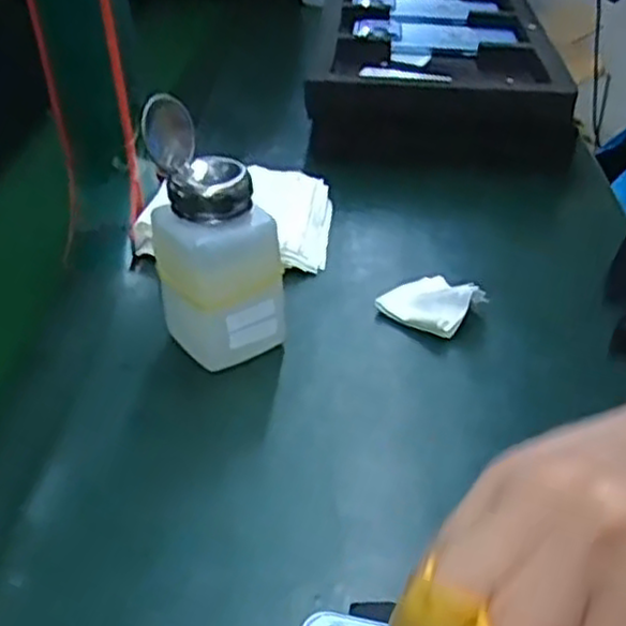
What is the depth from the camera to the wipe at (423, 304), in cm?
47.1
